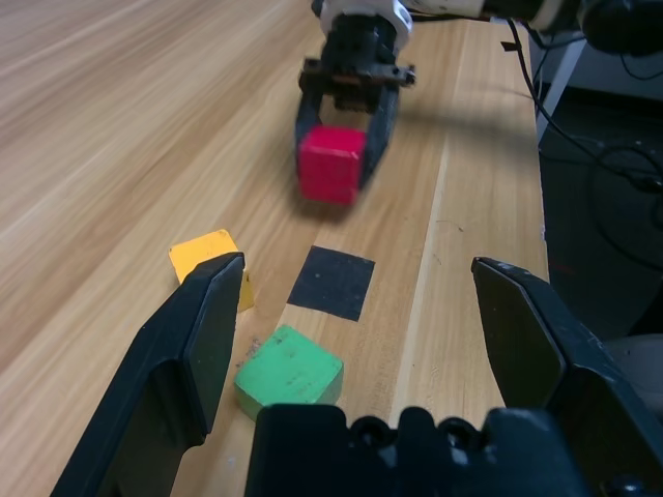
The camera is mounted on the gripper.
How much distance separates the camera from the thin black square? I need it in mm. Tell me briefly.
Answer:
The z-distance from the camera to the thin black square is 286 mm.
How much distance separates the camera from the red block located at 329,150? I need it in mm. Tell me briefly.
Answer:
The z-distance from the camera to the red block located at 329,150 is 279 mm.
How much distance separates the camera from the green block located at 291,370? I need it in mm. Tell me briefly.
Answer:
The z-distance from the camera to the green block located at 291,370 is 199 mm.
